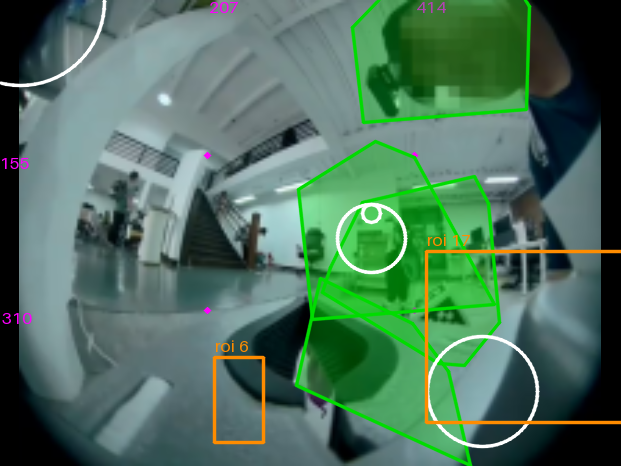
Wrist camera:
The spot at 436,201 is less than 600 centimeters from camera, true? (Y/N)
Y
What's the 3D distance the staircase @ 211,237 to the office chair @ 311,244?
The distance is about 237 centimeters.
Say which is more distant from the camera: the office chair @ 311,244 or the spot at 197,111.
The more distant is the spot at 197,111.
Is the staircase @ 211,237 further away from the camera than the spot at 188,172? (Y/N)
Y
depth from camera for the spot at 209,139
Approximately 505 centimeters.
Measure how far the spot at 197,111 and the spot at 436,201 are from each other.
Around 1041 centimeters, point to point.
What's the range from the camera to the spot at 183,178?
The spot at 183,178 sits about 238 centimeters away.
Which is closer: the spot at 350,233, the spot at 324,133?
Going with the spot at 324,133.
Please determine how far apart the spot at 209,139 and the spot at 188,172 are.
I get 472 centimeters.
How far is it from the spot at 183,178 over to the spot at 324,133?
~303 centimeters
